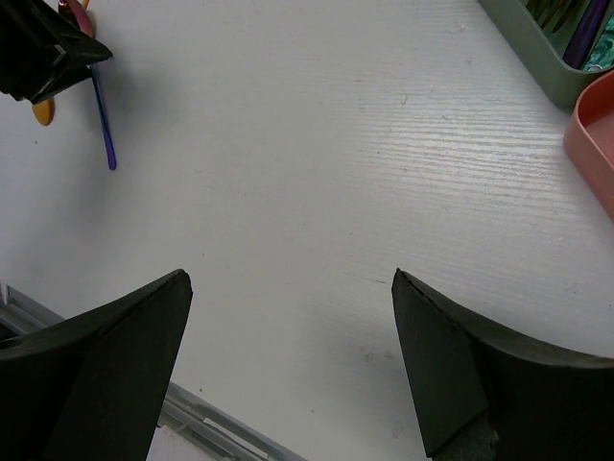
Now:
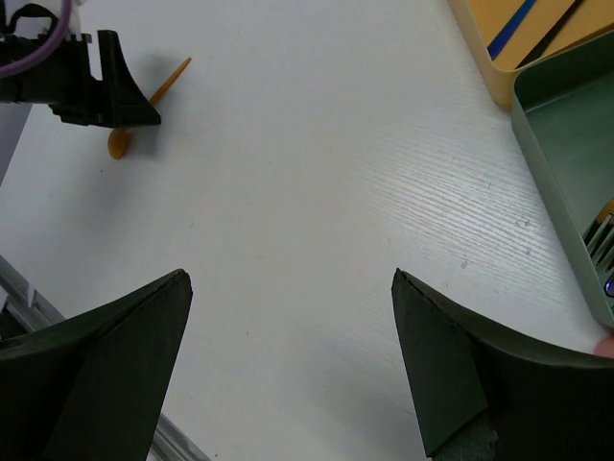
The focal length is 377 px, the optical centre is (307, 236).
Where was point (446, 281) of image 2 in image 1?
[389, 126]
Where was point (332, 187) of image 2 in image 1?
[253, 70]
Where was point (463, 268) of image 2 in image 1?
[404, 104]
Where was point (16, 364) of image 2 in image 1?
on the gripper
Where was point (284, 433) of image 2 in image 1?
[260, 346]
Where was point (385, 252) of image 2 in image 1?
[319, 118]
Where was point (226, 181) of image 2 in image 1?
[151, 106]
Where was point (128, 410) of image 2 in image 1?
on the gripper
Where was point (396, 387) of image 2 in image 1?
[361, 259]
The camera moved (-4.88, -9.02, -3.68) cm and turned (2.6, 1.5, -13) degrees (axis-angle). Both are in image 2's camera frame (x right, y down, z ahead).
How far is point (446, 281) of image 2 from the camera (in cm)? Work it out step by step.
Same point in image 1: (389, 126)
Lens distortion: small
Corrected for the turn = (389, 126) rotated by (-2.6, -1.5, 13) degrees = (398, 164)
Shift in y = 164 - 281 = -117 px
Pixels from centre = 164 - 236 = -72 px
Depth = (focal length * move down - pixels from centre * move ahead) / shift = (377 * (-9.02) - (-72) * (-3.68)) / (-117) = (-3400.54 - 264.96) / (-117) = -3665.5 / (-117) = 31.3 cm
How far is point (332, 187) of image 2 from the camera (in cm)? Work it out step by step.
Same point in image 1: (253, 70)
Lens distortion: small
Corrected for the turn = (253, 70) rotated by (-2.6, -1.5, 13) degrees = (280, 81)
Shift in y = 81 - 187 = -106 px
Pixels from centre = 81 - 236 = -155 px
Depth = (focal length * move down - pixels from centre * move ahead) / shift = (377 * (-9.02) - (-155) * (-3.68)) / (-106) = (-3400.54 - 570.4) / (-106) = -3970.94 / (-106) = 37.5 cm
